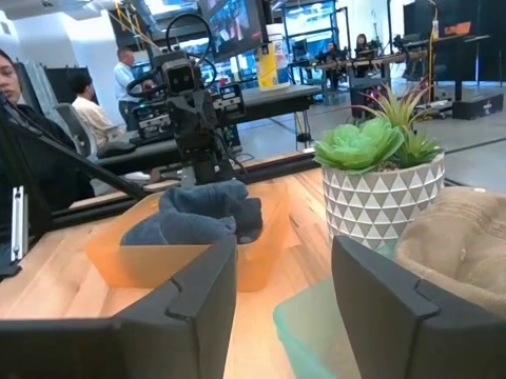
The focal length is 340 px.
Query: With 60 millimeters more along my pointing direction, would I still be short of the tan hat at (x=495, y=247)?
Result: Yes
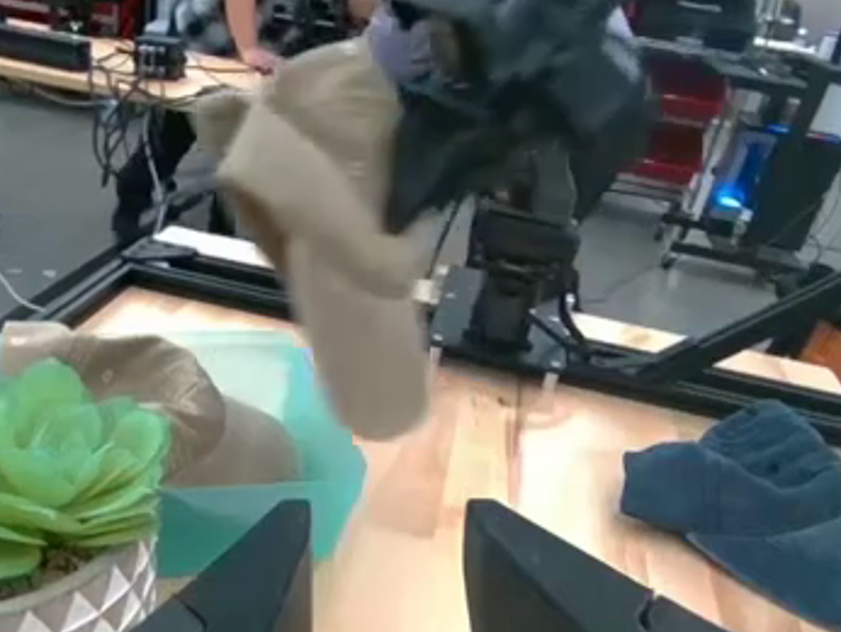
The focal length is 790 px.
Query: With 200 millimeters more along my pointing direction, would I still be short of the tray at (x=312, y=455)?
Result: Yes
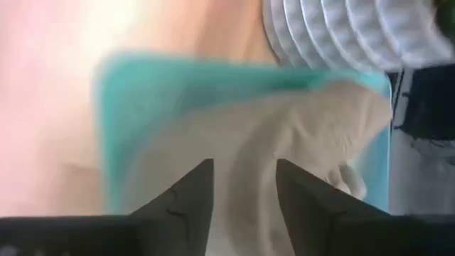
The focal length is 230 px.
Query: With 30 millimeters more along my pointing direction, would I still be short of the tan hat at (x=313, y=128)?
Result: Yes
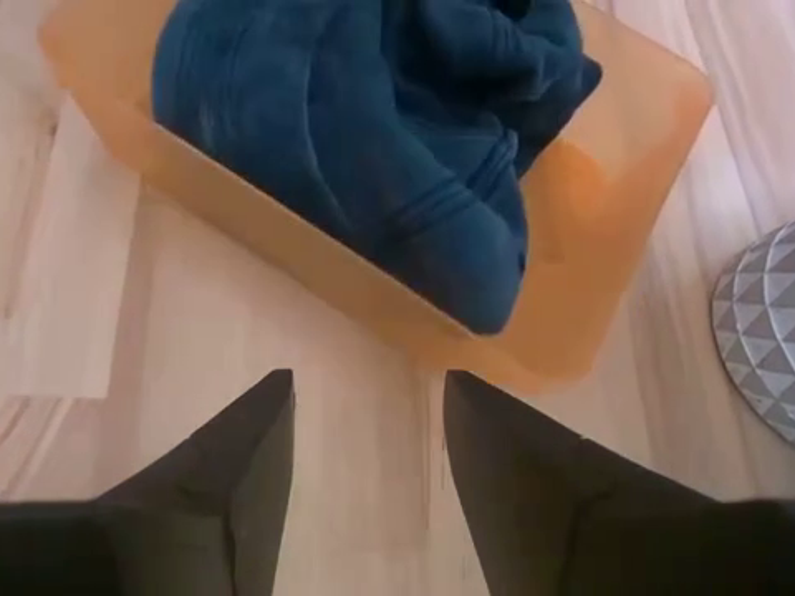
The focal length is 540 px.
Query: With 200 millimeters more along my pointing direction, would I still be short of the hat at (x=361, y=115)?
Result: No
